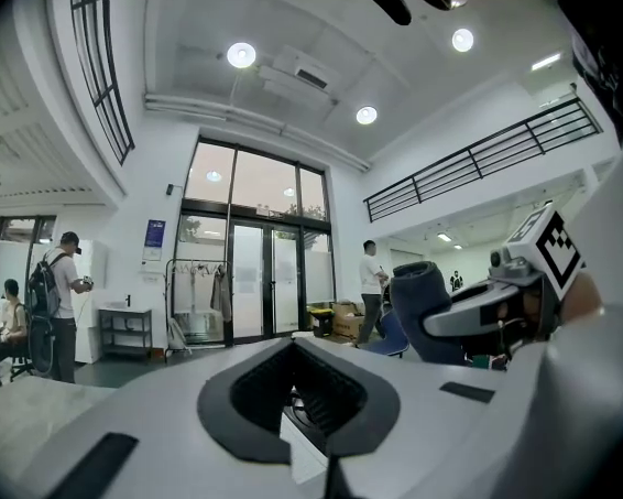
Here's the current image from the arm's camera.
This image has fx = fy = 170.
Identify the one closer to the camera: the surface at (x=172, y=239) or the surface at (x=251, y=166).
surface at (x=172, y=239)
Which is nearest the camera out of the surface at (x=199, y=283) and the surface at (x=247, y=119)?
surface at (x=199, y=283)
Depth estimate for the surface at (x=280, y=285), please. In metres, please. Number only.
3.27
Need depth of the surface at (x=263, y=259) from the camera. In metres, please. Number only.
3.19
